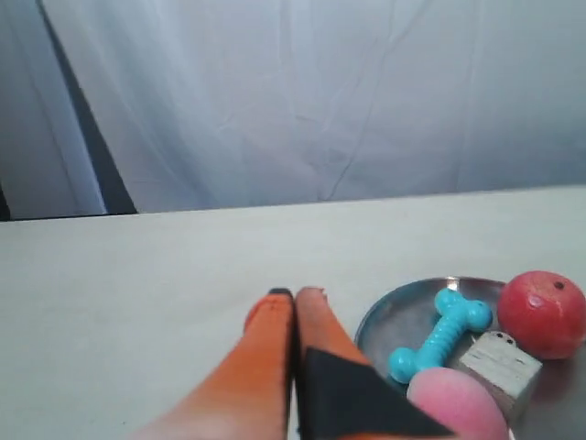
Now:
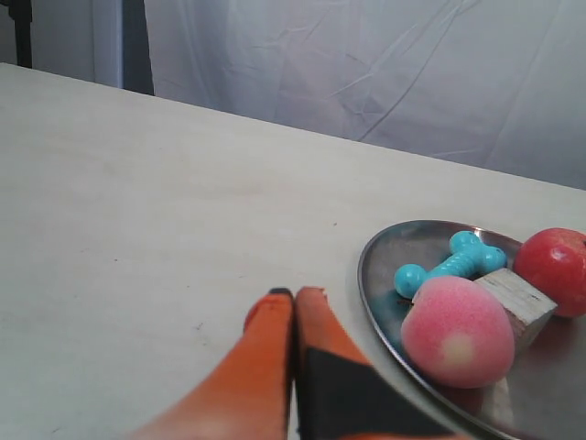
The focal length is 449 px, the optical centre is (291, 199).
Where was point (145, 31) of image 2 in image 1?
[103, 146]
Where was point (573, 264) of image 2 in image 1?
[549, 311]
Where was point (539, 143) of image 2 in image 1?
[503, 147]
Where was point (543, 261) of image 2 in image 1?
[522, 312]
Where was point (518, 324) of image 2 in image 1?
[507, 398]
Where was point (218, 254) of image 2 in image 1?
hidden
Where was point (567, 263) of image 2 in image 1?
[543, 311]
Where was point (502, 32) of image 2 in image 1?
[436, 60]
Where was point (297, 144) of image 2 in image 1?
[271, 225]
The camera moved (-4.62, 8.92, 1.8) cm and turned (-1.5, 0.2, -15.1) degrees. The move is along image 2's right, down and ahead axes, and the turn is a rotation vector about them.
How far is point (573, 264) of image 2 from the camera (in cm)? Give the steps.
Match in image 1: (549, 311)
Lens distortion: small
With the camera's turn undone = (549, 311) rotated by (1.5, -0.2, 15.1) degrees = (509, 361)
Shift in y = 361 - 264 = 97 px
Pixels from centre = 361 - 199 = 162 px
Depth = (focal length * move down - pixels from centre * move ahead) / shift = (449 * 8.92 - 162 * 1.8) / 97 = (4005.08 - 291.6) / 97 = 3713.48 / 97 = 38.3 cm
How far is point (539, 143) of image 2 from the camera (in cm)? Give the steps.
Match in image 1: (503, 147)
Lens distortion: small
With the camera's turn undone = (503, 147) rotated by (1.5, -0.2, 15.1) degrees = (509, 192)
Shift in y = 192 - 143 = 49 px
Pixels from centre = 192 - 199 = -7 px
Depth = (focal length * move down - pixels from centre * move ahead) / shift = (449 * 8.92 - (-7) * 1.8) / 49 = (4005.08 - (-12.6)) / 49 = 4017.68 / 49 = 82.0 cm
